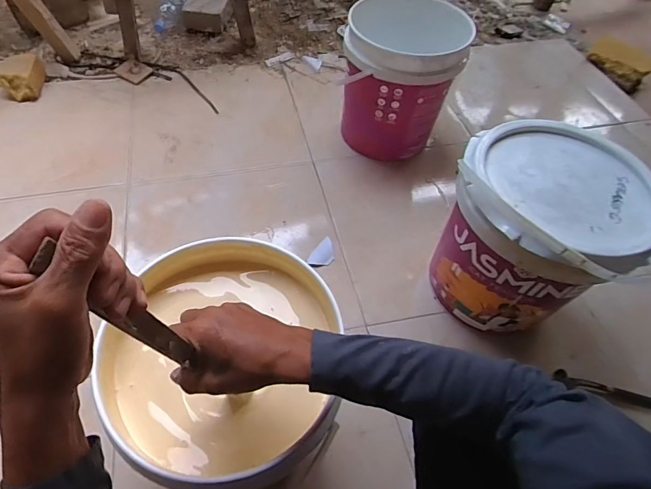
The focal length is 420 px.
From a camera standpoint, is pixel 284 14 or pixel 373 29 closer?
pixel 373 29

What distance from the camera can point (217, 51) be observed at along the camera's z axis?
1.409 metres

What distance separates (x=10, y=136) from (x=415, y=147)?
1141mm

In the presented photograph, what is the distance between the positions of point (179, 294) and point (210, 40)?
119.4 centimetres

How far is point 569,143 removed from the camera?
30.38 inches

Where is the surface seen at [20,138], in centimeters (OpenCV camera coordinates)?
(-84.8, -29.5, 108.7)

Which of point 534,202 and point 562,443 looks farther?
point 534,202

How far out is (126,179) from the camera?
107.6 cm

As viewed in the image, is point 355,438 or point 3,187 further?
point 3,187

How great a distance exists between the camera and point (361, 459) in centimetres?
74.6

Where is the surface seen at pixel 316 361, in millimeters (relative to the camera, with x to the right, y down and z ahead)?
(-9, 105, 382)

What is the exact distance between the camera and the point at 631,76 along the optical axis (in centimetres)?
162.4

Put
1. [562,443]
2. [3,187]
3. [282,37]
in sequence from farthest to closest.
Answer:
[282,37]
[3,187]
[562,443]

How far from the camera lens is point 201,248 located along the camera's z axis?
0.579m

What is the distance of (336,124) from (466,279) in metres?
0.620

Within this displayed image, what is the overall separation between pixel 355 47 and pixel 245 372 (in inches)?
32.40

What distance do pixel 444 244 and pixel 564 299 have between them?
0.217 meters

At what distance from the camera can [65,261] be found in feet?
0.754

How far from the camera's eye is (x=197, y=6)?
143.4cm

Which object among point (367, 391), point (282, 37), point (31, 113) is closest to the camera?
point (367, 391)

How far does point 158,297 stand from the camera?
559mm

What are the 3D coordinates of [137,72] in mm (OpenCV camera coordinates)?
(-614, -560, 1287)

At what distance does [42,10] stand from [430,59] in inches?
46.00
